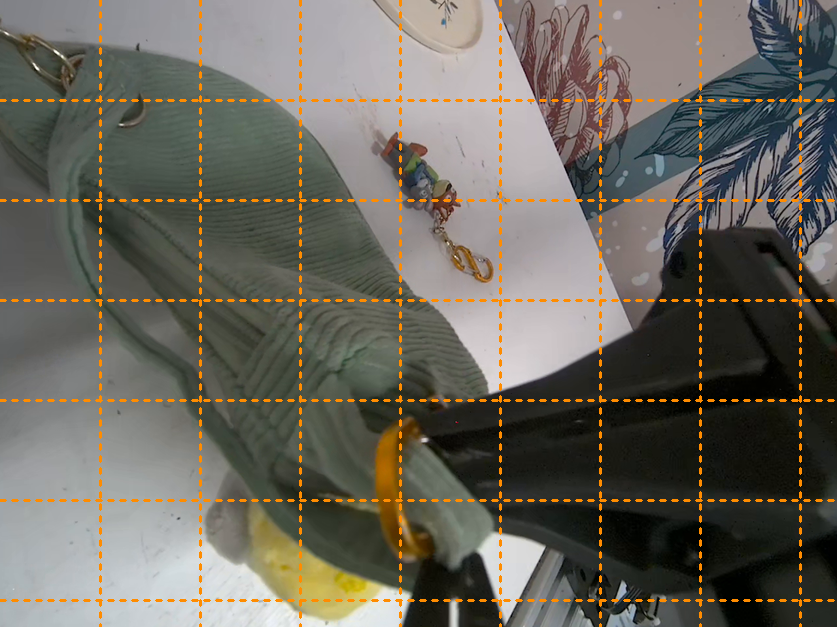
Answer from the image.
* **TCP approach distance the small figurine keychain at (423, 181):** 31.6cm
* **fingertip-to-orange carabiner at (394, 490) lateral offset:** left by 1.2cm
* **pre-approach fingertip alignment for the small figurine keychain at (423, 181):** left by 2.7cm, up by 1.8cm
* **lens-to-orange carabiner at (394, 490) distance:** 8.4cm
